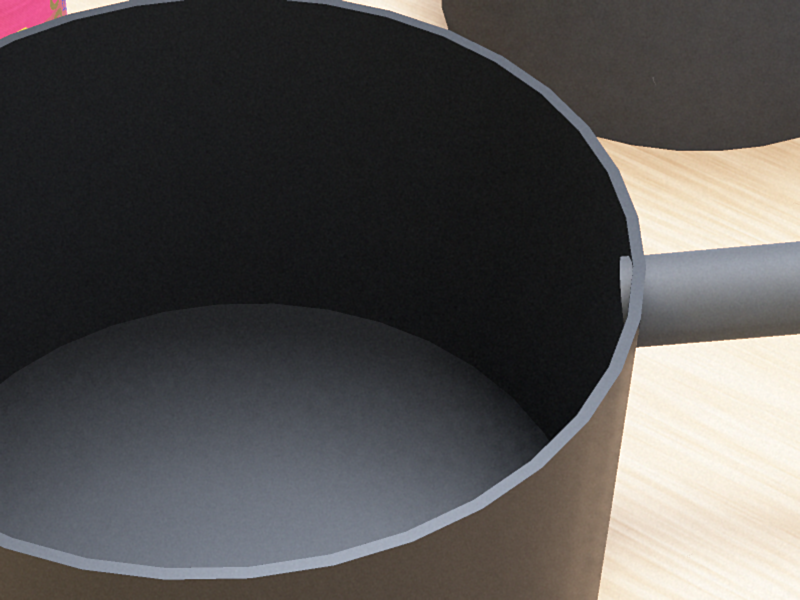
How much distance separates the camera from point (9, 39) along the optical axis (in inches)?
23.61

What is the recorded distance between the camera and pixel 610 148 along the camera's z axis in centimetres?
74.7

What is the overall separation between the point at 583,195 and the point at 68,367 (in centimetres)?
17.3

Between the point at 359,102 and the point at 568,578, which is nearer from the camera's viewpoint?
the point at 568,578

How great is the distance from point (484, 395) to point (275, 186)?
85mm

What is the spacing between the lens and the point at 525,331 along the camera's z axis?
25.22 inches

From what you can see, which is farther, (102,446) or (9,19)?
(9,19)

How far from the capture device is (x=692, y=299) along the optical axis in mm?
536

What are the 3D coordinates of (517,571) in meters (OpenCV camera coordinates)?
(0.026, 0.061, 0.517)

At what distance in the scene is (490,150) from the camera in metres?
0.615

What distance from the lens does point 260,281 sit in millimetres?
683

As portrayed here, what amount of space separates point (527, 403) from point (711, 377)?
0.058 metres

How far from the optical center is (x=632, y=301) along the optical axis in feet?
1.747

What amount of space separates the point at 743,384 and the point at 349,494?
4.85 inches

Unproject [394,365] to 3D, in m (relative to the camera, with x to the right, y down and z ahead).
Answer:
(-0.002, 0.019, 0.671)

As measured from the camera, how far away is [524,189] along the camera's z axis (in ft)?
2.004

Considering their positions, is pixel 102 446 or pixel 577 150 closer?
pixel 577 150

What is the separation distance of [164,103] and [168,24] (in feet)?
0.087

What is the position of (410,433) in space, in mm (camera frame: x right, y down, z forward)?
(3, 38, 652)

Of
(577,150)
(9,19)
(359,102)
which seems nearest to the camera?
(577,150)

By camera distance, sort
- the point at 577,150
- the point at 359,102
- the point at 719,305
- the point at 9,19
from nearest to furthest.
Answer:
1. the point at 719,305
2. the point at 577,150
3. the point at 359,102
4. the point at 9,19

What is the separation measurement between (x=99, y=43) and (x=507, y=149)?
0.112m

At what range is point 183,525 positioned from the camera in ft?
2.058
